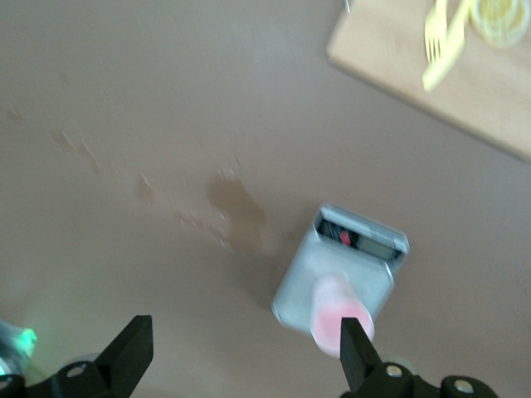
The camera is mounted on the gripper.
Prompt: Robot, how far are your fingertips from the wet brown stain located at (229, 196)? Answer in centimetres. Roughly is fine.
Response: 33

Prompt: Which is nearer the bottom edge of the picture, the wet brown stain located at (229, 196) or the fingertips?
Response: the fingertips

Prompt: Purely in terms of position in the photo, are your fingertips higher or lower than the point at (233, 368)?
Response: higher

